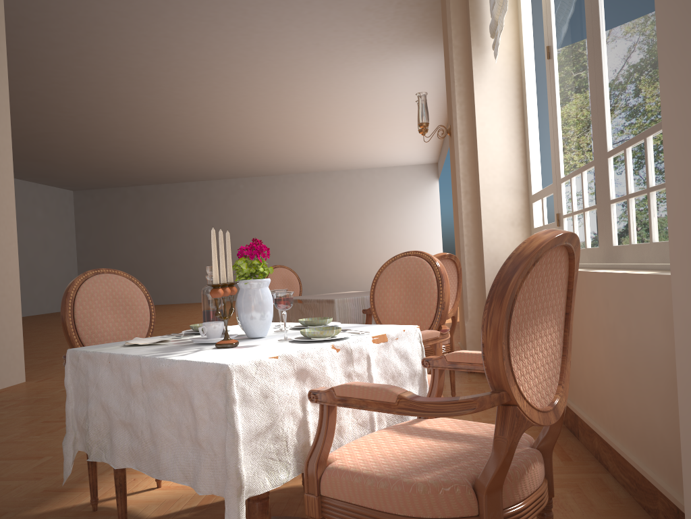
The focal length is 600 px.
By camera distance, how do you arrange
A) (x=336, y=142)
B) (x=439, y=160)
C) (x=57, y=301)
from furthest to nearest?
1. (x=57, y=301)
2. (x=439, y=160)
3. (x=336, y=142)

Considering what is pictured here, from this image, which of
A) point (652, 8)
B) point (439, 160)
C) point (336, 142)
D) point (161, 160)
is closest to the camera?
point (652, 8)

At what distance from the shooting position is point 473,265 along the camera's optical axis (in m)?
4.64

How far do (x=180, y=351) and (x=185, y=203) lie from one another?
1900 centimetres

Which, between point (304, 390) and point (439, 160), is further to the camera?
point (439, 160)

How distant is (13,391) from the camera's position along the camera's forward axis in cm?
502

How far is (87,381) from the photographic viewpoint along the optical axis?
68.0 inches

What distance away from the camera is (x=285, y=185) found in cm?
1946

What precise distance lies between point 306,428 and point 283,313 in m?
0.34

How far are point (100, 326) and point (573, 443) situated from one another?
2147 mm

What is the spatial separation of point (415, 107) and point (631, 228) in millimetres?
10062

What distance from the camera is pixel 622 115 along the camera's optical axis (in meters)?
2.45

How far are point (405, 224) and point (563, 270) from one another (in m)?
17.8

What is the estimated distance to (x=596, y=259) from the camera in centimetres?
288

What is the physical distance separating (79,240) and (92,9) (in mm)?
14829

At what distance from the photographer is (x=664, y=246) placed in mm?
2095

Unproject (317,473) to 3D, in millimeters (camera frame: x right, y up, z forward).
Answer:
(-64, -471, 1365)

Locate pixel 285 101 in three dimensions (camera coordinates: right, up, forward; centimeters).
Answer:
(-111, 305, 1107)

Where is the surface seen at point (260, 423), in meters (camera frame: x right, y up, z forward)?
(-0.20, -0.36, 1.37)

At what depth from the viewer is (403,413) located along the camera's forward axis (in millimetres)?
1200

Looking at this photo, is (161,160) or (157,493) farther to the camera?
(161,160)

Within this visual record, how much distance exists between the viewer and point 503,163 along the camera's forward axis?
4.43 meters
